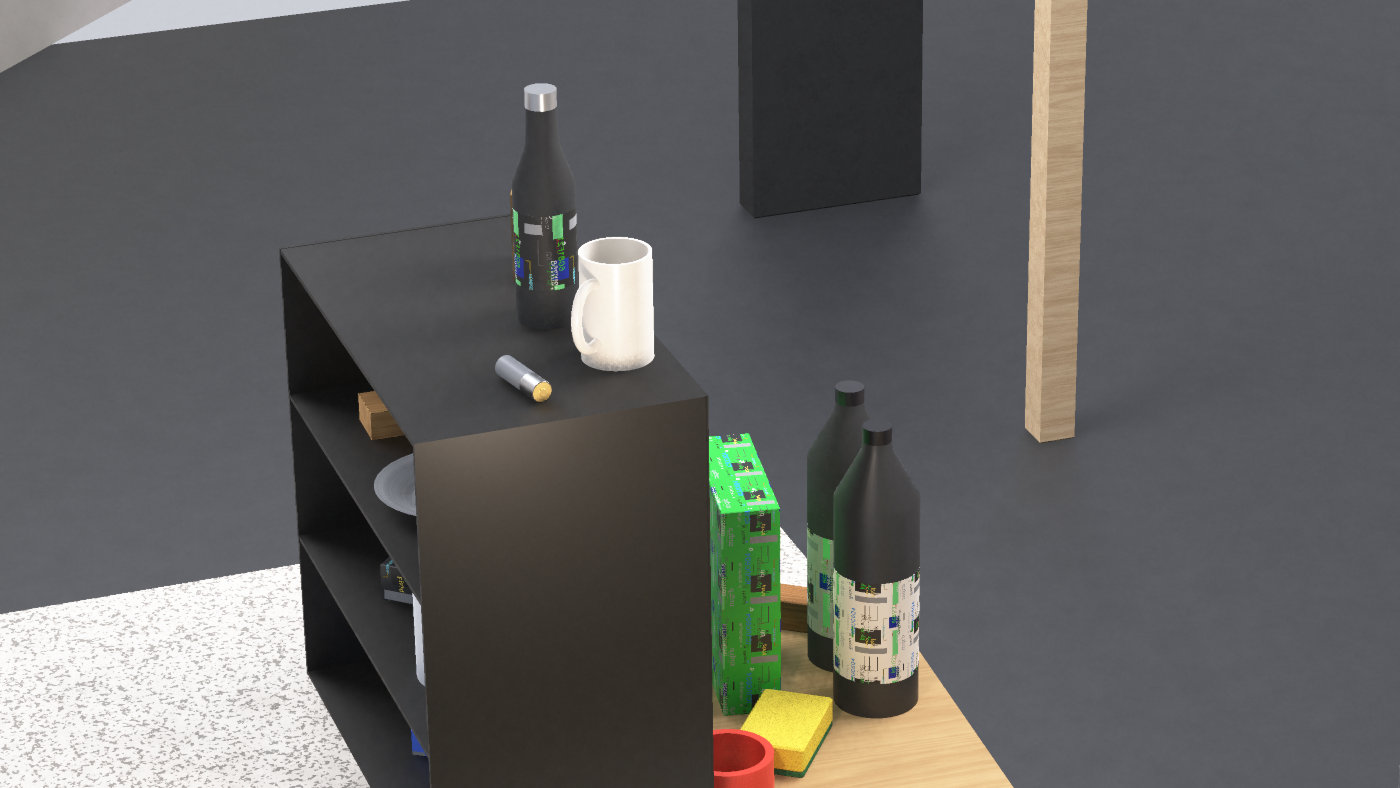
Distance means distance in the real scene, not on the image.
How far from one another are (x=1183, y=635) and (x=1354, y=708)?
31.4cm

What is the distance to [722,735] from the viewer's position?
12.321ft

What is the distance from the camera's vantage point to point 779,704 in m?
3.84

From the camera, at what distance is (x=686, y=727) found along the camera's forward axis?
3570mm

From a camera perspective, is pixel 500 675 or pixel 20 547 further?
pixel 20 547

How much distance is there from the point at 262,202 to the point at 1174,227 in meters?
1.74

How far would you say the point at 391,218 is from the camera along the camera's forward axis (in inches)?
282.40

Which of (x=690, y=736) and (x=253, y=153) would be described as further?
(x=253, y=153)

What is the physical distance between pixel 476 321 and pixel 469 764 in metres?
0.42

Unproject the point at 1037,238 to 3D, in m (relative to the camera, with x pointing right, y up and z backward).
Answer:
(0.545, 0.251, -6.102)

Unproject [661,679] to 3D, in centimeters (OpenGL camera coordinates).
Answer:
(-3.6, -26.7, -354.0)

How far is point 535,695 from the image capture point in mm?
3499

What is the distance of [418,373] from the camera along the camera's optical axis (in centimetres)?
349.3

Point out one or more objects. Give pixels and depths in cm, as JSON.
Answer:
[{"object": "sponge", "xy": [791, 728], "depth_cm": 379.2}]

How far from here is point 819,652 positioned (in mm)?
3966

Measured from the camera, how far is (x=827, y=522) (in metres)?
3.89

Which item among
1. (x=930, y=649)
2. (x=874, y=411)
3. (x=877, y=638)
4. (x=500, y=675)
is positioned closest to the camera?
(x=500, y=675)

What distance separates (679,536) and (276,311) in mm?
3383
